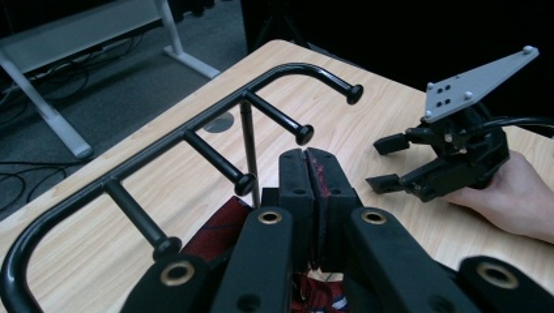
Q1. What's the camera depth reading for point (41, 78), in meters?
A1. roughly 1.51 m

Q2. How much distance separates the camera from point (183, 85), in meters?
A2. roughly 1.46 m

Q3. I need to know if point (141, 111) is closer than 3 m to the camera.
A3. yes

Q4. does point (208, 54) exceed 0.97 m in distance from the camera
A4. yes

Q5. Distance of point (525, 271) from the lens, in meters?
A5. roughly 0.28 m

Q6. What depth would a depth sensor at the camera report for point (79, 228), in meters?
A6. roughly 0.32 m

